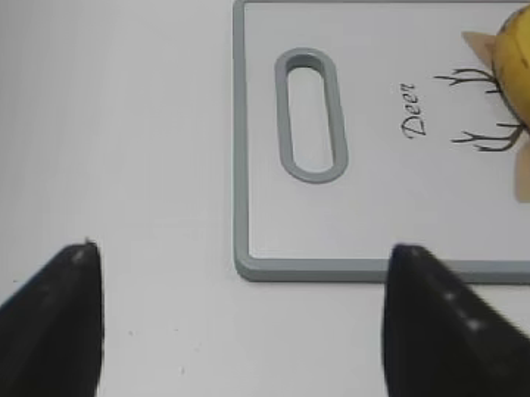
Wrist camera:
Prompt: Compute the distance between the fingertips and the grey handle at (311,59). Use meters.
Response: 0.383

